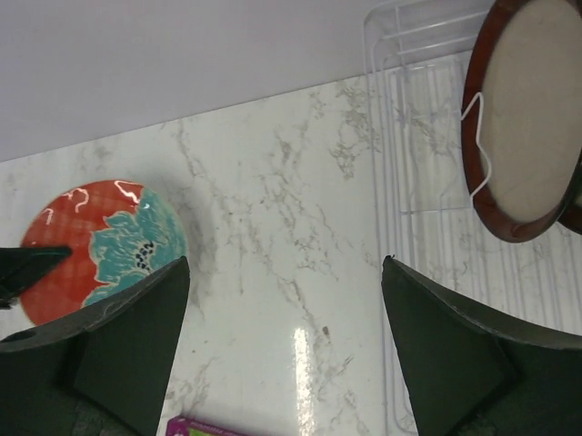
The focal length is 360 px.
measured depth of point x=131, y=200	48.0 cm
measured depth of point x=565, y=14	22.4 cm
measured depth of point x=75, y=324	8.3 cm
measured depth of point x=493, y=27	31.0 cm
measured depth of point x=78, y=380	7.2 cm
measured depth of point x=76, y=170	61.5 cm
